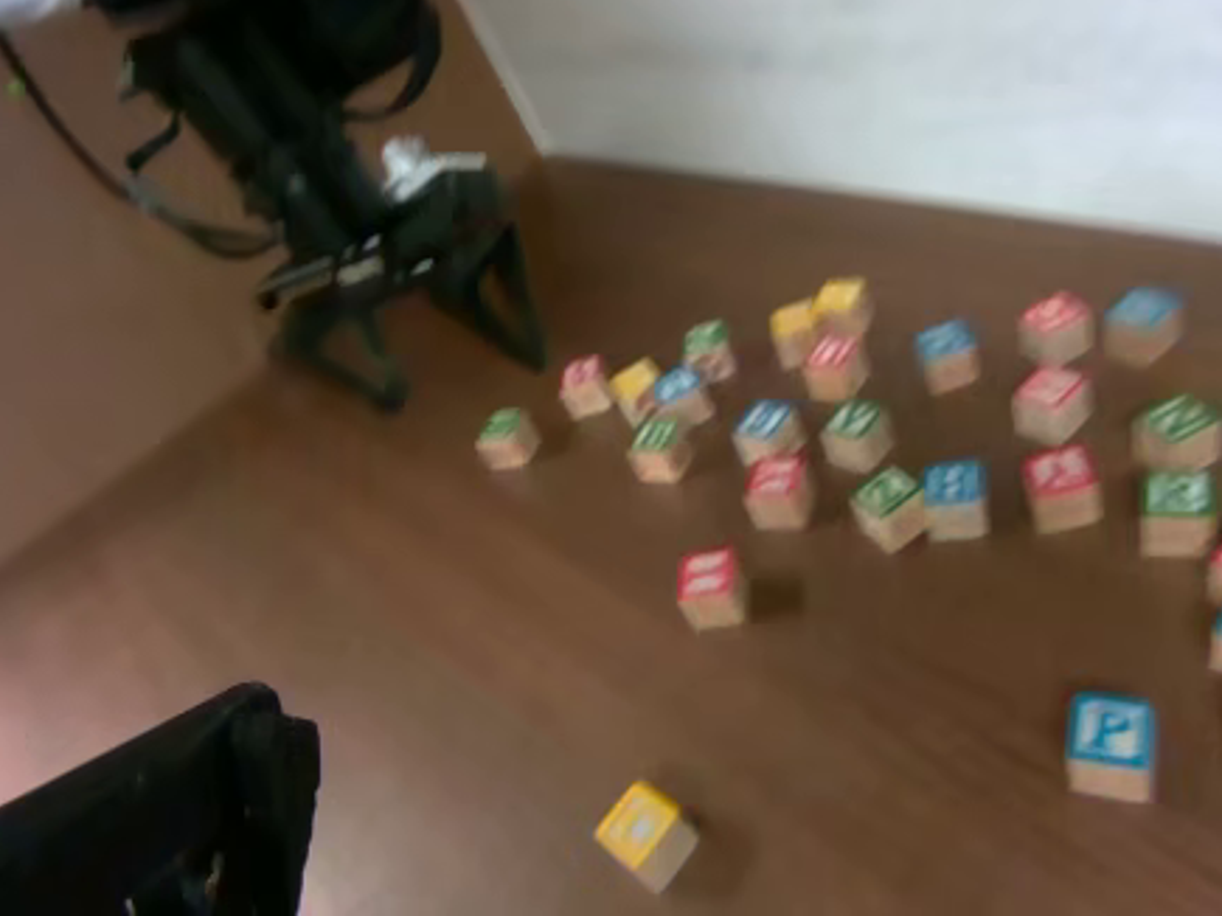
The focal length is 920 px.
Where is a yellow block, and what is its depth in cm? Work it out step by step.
Pixel: (636, 827)
Opposite edges: (613, 855), (660, 793)
Span in the image = √((660 − 613)² + (855 − 793)²) = 78 px
Real span ≈ 3.3 cm
Distance from the camera = focal length × real span / span in the image = 920 × 3.3 / 78 = 38.9 cm
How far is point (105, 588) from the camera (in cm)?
73.9
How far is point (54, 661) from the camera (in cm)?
69.0
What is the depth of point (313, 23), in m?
0.417
